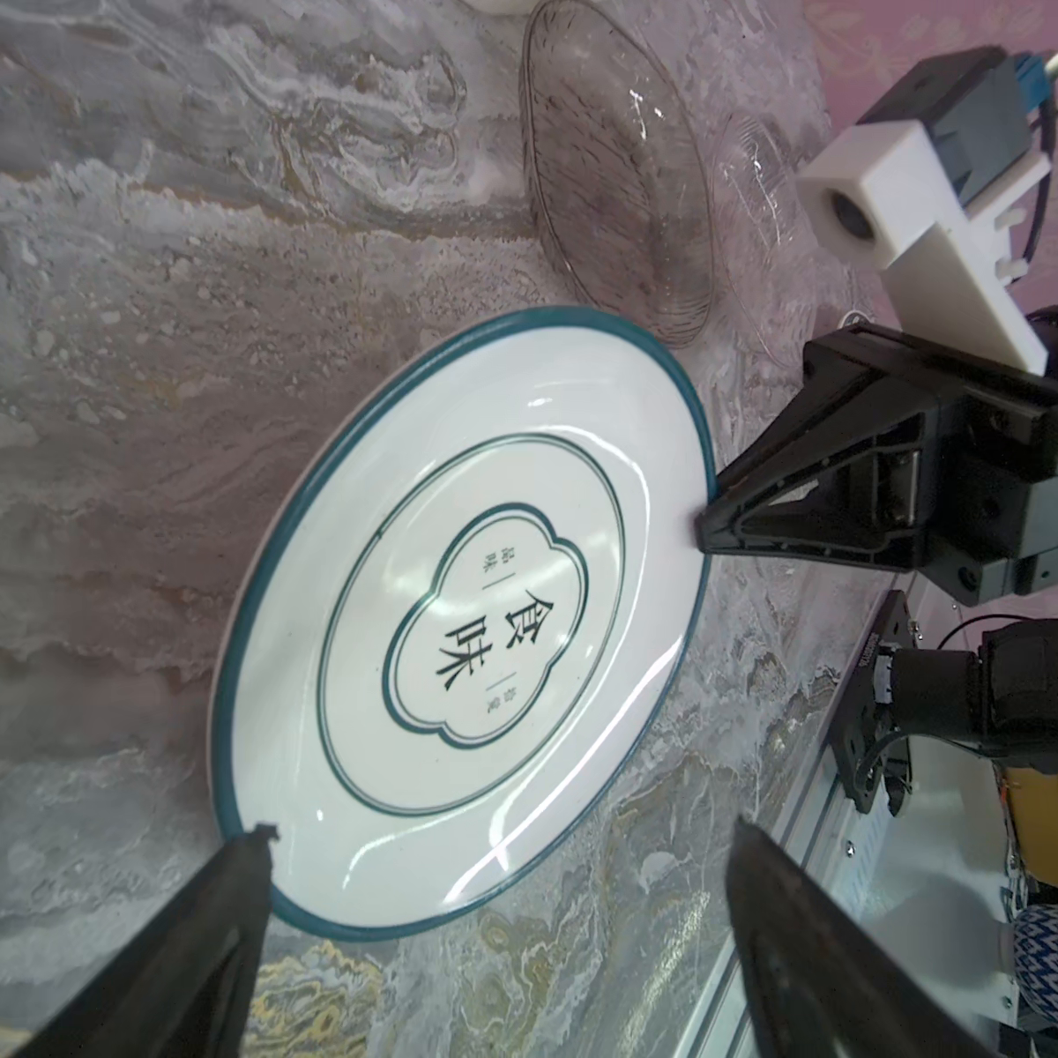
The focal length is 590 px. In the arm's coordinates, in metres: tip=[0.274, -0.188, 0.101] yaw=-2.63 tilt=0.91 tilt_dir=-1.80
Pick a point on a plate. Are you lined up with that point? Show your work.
Plate: at (462, 622)
Where the gripper would land if lowered vertically: (327, 788)
Offset right in the picture ~ 0.034 m
Offset up in the picture ~ 0.035 m
Picture right, in the arm's axes = (cos(yaw), sin(yaw)) = (cos(-2.63), sin(-2.63)) = (-0.872, -0.490)
Picture up, in the arm's axes = (-sin(yaw), cos(yaw)) = (0.490, -0.872)
Move = offset right * picture right + offset up * picture up = 0.034 * (-0.872, -0.490) + 0.035 * (0.490, -0.872) = (-0.012, -0.047) m
New position = tip + move = (0.274, -0.188) + (-0.012, -0.047) = (0.262, -0.235) m
Length of the move = sqrt((-0.012)**2 + (-0.047)**2) = 0.049 m
Lined up (within 0.02 m)? 0.049 >= 0.02, so no
